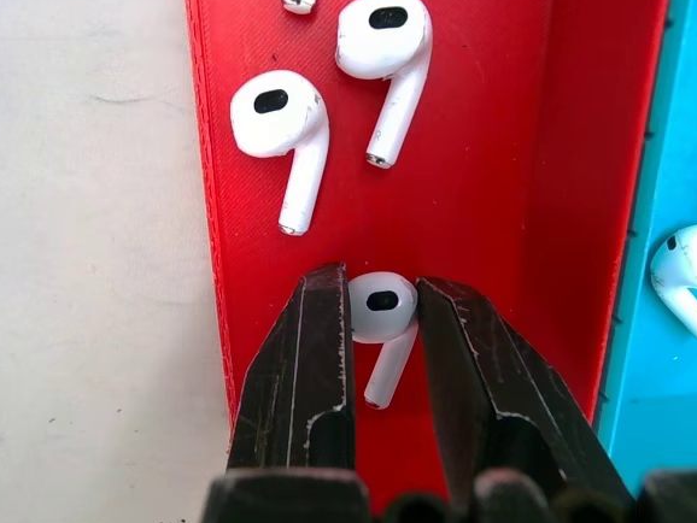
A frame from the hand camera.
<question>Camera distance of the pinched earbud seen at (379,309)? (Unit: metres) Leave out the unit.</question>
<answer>0.10</answer>
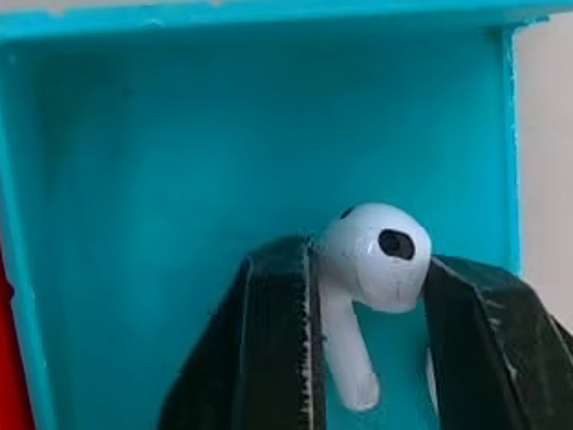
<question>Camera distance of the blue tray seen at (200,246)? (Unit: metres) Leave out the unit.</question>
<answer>0.11</answer>
